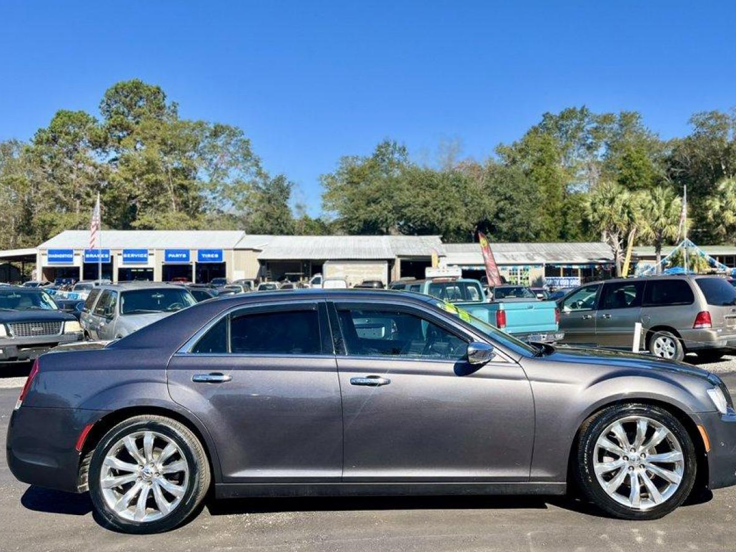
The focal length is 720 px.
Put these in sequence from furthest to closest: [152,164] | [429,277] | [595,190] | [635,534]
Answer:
[152,164], [595,190], [429,277], [635,534]

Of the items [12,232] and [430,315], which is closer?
[430,315]

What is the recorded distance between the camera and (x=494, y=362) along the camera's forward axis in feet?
16.5

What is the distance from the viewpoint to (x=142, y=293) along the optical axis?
45.0 ft

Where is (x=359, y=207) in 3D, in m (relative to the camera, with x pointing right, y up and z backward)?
(-0.83, 6.81, -71.36)

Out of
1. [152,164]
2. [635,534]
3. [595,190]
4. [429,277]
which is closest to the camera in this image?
[635,534]

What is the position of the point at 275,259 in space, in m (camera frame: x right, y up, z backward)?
(-6.73, 1.24, -52.79)

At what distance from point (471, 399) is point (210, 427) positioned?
5.86 ft

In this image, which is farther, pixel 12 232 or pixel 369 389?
pixel 12 232

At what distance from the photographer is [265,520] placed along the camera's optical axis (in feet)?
17.2

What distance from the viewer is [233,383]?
498cm

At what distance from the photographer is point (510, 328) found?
12.0 meters

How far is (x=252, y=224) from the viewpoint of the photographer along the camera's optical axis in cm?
7836

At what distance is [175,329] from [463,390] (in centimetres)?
211

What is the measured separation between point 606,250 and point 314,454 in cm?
5356

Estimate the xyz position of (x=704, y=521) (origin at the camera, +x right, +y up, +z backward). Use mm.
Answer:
(2324, -1695, -5015)

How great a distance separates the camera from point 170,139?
69774 millimetres

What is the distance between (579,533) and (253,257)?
50413 millimetres

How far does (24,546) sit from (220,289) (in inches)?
977

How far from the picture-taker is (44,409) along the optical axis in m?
5.09

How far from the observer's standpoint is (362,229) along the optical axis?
232 ft

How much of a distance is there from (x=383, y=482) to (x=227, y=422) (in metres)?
1.14

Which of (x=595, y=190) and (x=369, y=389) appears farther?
(x=595, y=190)
